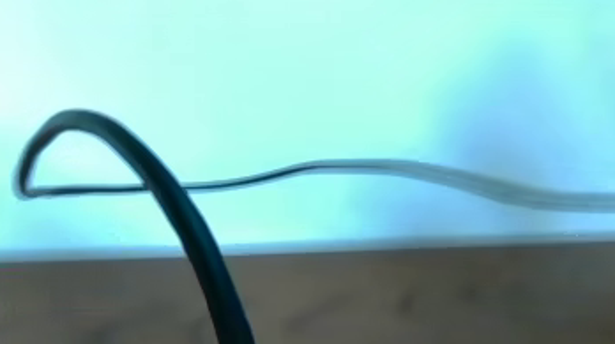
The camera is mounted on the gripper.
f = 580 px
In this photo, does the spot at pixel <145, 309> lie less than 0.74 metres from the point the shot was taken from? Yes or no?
yes

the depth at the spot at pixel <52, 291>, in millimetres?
about 527 millimetres

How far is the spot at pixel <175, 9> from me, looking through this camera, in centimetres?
about 42.4 centimetres

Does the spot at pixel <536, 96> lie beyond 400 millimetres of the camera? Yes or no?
yes

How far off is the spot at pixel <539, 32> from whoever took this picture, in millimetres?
about 552 millimetres

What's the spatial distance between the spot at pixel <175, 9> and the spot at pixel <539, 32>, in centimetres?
about 33.4 centimetres

